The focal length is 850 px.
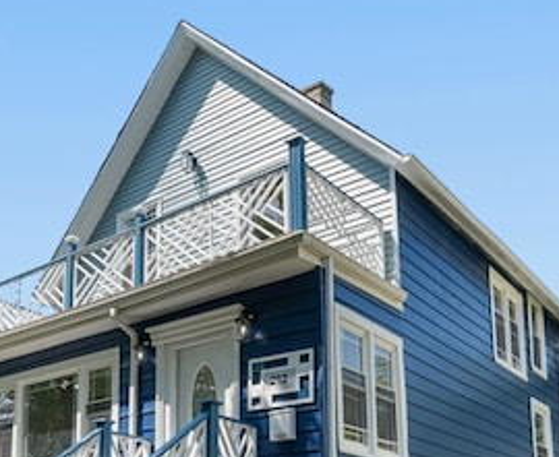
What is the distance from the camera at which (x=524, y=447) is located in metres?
14.9

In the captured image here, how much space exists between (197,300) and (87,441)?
2.08m

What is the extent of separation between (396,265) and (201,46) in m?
4.89

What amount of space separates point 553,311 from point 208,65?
8982 millimetres

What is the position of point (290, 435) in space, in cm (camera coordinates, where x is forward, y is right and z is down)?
(865, 11, 213)

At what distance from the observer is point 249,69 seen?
41.5ft

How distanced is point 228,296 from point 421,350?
2967 millimetres

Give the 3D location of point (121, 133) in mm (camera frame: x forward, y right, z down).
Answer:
(13925, -2599, -1540)

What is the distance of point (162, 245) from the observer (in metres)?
10.6

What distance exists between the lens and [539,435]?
52.7 feet

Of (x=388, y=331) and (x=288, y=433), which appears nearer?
(x=288, y=433)

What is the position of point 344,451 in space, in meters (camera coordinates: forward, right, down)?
(8.75, 0.67, 2.32)

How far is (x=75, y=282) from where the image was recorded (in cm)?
1230

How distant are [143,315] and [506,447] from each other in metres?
6.86

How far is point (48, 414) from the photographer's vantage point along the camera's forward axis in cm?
1200

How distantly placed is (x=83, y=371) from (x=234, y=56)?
200 inches

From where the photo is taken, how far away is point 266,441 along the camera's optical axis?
8.93m

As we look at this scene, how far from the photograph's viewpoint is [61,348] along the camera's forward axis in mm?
11854

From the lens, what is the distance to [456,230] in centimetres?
1321
